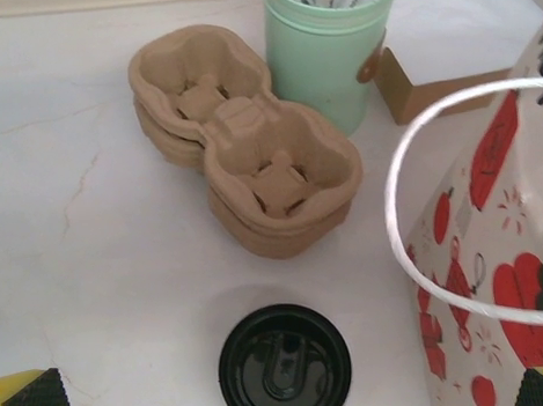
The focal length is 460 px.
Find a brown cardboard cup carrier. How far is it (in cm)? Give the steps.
Position in the image: (284, 171)
Edge pixels: (155, 40), (329, 230)
Span in the image = √((329 - 155)² + (230 - 40)²) = 258 px
True span ≈ 21.7 cm
Depth = focal length × true span / span in the image = 460 × 21.7 / 258 = 38.7 cm
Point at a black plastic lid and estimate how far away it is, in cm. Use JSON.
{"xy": [284, 367], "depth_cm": 32.1}
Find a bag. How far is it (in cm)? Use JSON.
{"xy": [533, 228], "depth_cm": 18.2}
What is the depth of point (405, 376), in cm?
35.6
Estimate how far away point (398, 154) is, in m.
0.17
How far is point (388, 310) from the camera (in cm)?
38.2
